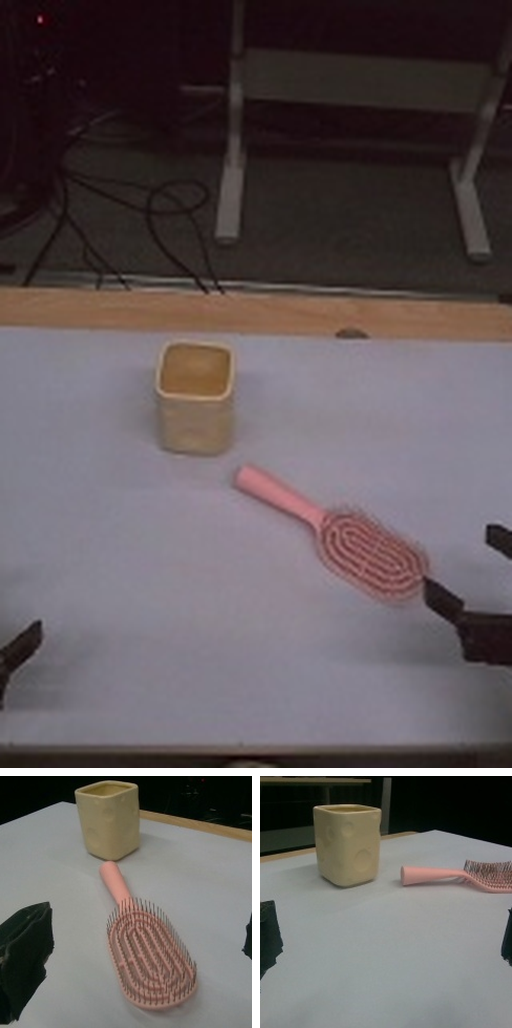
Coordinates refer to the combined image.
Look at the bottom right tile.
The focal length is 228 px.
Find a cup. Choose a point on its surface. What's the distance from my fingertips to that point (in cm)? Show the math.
Where the fingertips would meet: pixel (389, 915), depth ≈ 11.2 cm
Cup: pixel (348, 843), depth ≈ 31.2 cm
Ahead = object depth - fingertip depth = 31.2 - 11.2 = 20.0 cm
Right of the fingertips ≈ -3.7 cm
Down from the fingertips ≈ -8.6 cm
Total distance = √(ahead² + right² + down²) = √(20.0² + (-3.7)² + (-8.6)²) = 22.1 cm
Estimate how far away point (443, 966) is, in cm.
21.1
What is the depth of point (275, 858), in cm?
50.9
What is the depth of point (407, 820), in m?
1.55
